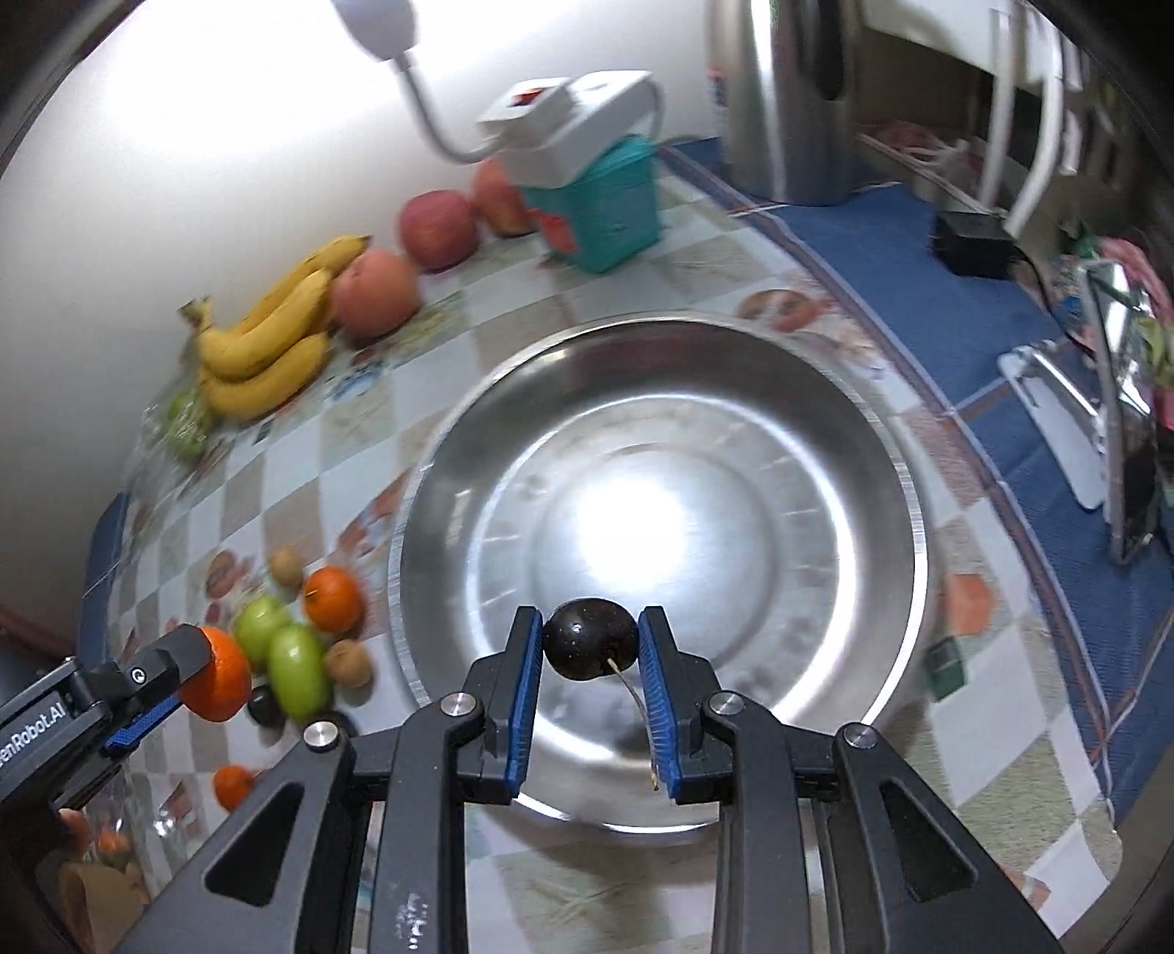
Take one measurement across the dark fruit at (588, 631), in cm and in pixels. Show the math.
True size ≈ 2.2 cm
Opposite edges: (580, 598), (599, 676)
Apparent size = √((599 − 580)² + (676 − 598)²) = 80 px
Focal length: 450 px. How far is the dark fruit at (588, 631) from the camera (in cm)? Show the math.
Distance = focal length × true size ÷ apparent size = 450 × 2.2 ÷ 80 = 12.4 cm
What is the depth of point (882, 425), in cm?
15.9
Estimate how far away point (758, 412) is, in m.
0.209
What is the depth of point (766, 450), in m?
0.203
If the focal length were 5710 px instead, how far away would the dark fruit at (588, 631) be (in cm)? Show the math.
Distance = focal length × true size ÷ apparent size = 5710 × 2.2 ÷ 80 = 157.0 cm
